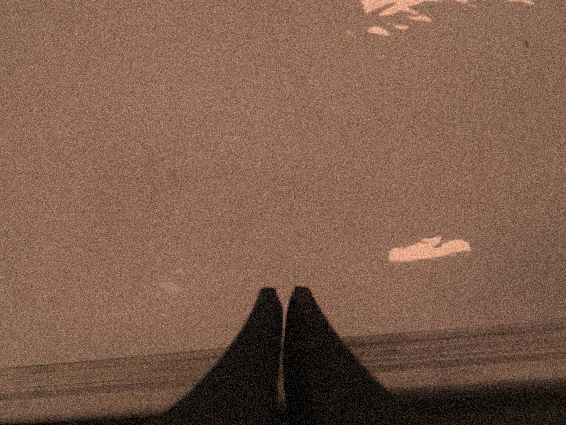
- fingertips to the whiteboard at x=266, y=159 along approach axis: 65 millimetres
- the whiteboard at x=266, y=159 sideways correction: left by 5 millimetres
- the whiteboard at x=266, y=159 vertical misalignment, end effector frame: up by 26 millimetres
